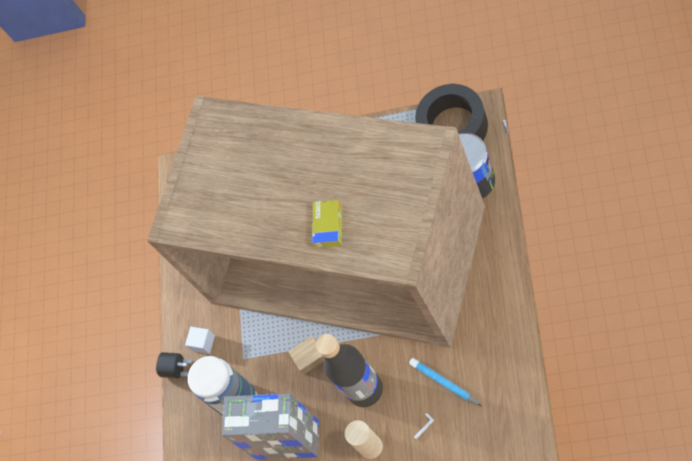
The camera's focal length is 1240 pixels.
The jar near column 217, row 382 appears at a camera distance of 1.86 m.
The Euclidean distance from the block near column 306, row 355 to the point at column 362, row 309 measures 0.12 m.
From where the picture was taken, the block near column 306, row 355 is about 1.97 m away.
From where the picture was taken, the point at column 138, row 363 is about 2.94 m away.
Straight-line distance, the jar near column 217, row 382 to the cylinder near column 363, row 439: 0.24 m.
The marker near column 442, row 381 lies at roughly 1.91 m from the camera.
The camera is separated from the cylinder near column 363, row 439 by 1.83 m.
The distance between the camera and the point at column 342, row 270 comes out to 1.73 m.
